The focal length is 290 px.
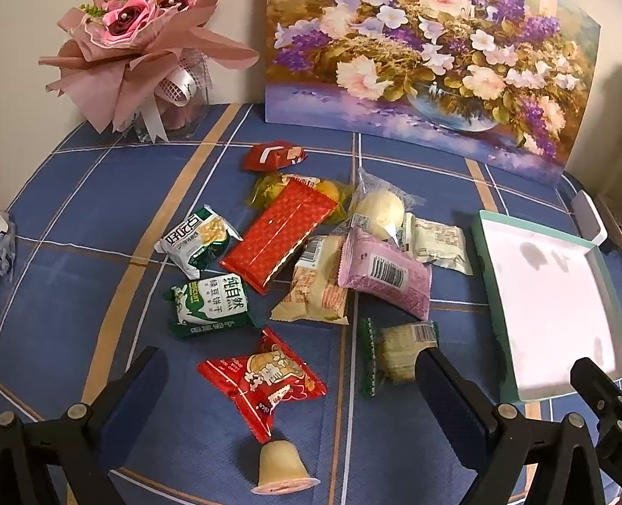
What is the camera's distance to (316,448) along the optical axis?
0.192 meters

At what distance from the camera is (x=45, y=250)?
0.919 feet

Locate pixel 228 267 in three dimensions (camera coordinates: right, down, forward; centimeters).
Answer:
(-8.2, 1.5, 28.2)

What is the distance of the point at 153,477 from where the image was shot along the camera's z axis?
0.158 metres

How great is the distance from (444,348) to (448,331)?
0.062 feet

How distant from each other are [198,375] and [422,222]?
28.2 cm

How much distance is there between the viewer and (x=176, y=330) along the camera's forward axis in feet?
0.757

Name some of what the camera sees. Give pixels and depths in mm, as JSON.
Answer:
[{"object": "red rice-cracker packet", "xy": [262, 380], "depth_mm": 184}, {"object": "jelly cup", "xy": [282, 467], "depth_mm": 161}, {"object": "pink bouquet", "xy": [140, 40], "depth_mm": 232}, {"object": "pink packet", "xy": [383, 272], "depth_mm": 235}, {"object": "long red bar", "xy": [278, 235], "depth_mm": 284}, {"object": "green biscuit packet", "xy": [210, 306], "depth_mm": 234}]

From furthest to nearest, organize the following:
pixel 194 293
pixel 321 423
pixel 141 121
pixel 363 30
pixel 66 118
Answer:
1. pixel 66 118
2. pixel 141 121
3. pixel 363 30
4. pixel 194 293
5. pixel 321 423

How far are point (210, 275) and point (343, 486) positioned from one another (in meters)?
0.232

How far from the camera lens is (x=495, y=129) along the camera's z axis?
40.1cm

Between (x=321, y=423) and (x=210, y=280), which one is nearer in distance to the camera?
(x=321, y=423)

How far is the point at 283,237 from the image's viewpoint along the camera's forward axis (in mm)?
282

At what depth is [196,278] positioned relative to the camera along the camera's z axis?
0.268 m

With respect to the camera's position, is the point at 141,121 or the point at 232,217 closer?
the point at 232,217

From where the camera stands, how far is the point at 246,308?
23.8 centimetres

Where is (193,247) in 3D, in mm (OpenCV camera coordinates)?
(-113, -5, 265)

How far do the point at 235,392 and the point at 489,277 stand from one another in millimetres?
278
